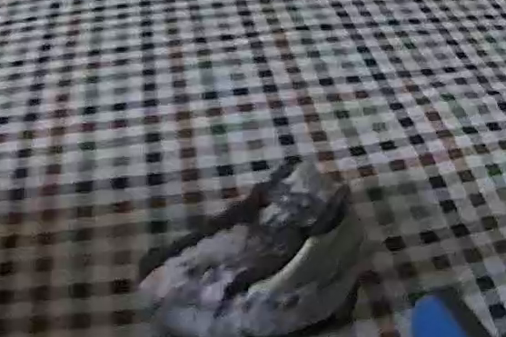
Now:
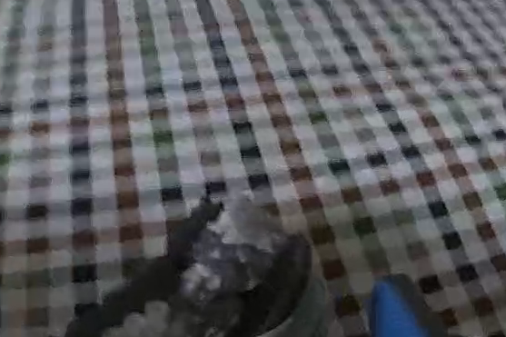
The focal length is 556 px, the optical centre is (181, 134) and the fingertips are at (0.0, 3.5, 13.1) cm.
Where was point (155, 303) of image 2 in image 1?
[238, 225]
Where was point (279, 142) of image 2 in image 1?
[310, 132]
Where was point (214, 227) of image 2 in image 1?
[286, 180]
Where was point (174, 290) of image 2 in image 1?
[254, 219]
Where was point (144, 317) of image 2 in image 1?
[229, 234]
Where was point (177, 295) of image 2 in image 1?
[255, 222]
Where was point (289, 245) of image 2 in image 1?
[335, 197]
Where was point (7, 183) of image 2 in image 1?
[95, 163]
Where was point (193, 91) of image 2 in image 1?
[242, 95]
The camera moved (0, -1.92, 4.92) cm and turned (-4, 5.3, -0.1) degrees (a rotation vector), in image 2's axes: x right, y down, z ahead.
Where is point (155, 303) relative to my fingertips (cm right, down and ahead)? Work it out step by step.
Same point in image 1: (238, 225)
Lens distortion: small
Without the rotation = (238, 225) rotated by (4, -5.3, 0.1) degrees = (186, 185)
Shift in y = 185 - 303 = -118 px
Pixels from centre = 185 - 134 = 51 px
Depth = (focal length × move down - pixels from centre × move ahead) / shift = (556 × (-1.92) - 51 × 4.92) / (-118) = (-1067.52 - 250.92) / (-118) = -1318.44 / (-118) = 11.2 cm
Right of the camera = (x - centre x) × depth / focal length = (155 - 181) × 11.2 / 556 = -0.5 cm
Down from the camera = (y - centre y) × depth / focal length = (303 - 134) × 11.2 / 556 = 3.4 cm
From the fingertips = (right, down, depth) - fingertips = (-0.5, 3.4, 11.2) - (0.0, 3.5, 13.1) = (-0.5, -0.1, -1.9) cm
Between the fingers? yes
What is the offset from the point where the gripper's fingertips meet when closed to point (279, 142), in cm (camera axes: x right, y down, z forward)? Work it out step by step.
Same point in image 1: (310, 132)
Lens distortion: small
Without the rotation = (310, 132) rotated by (4, -5.3, 0.1) degrees = (257, 94)
Shift in y = 94 - 142 = -48 px
Pixels from centre = 94 - 134 = -40 px
Depth = (focal length × move down - pixels from centre × move ahead) / shift = (556 × (-1.92) - (-40) × 4.92) / (-48) = (-1067.52 - (-196.8)) / (-48) = -870.72 / (-48) = 18.1 cm
Right of the camera = (x - centre x) × depth / focal length = (279 - 181) × 18.1 / 556 = 3.2 cm
Down from the camera = (y - centre y) × depth / focal length = (142 - 134) × 18.1 / 556 = 0.3 cm
From the fingertips = (right, down, depth) - fingertips = (3.2, 0.3, 18.1) - (0.0, 3.5, 13.1) = (3.2, -3.2, 5.0) cm
Between the fingers? no
